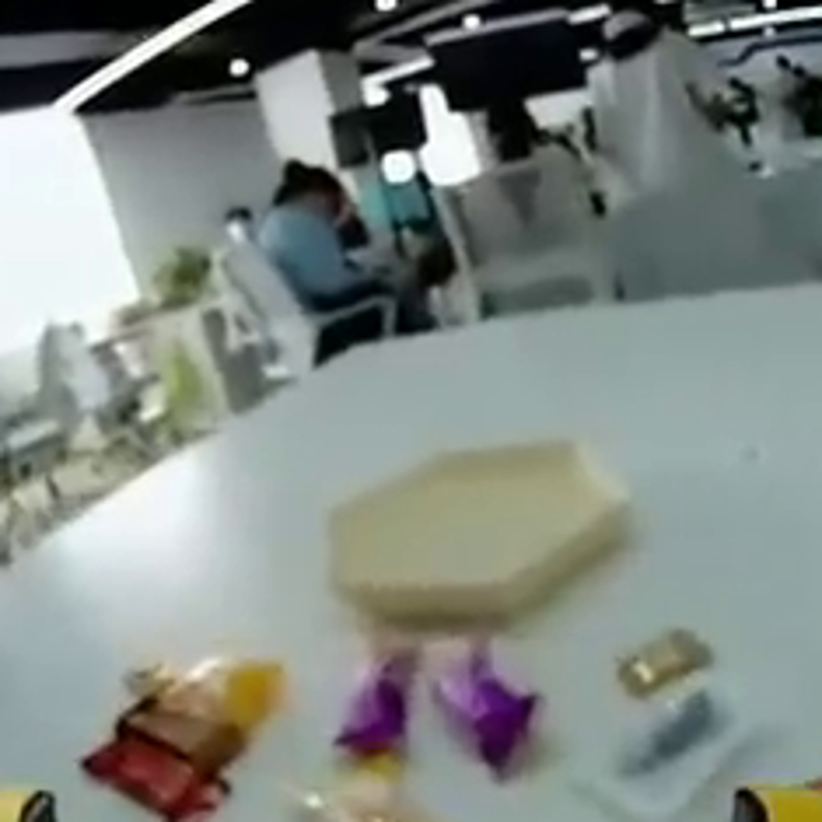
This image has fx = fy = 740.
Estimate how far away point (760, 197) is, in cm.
108.4
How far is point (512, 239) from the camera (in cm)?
223.0
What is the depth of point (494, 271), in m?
2.231
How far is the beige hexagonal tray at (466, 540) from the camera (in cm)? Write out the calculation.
Physical size: about 19.8 cm
Edges: (329, 555), (628, 522)
Size in pixels = sqrt((628 - 329)^2 + (555 - 522)^2) = 301 px
Distance from the camera = focal length * physical size / size in pixels = 740 * 19.8 / 301 = 48.7 cm
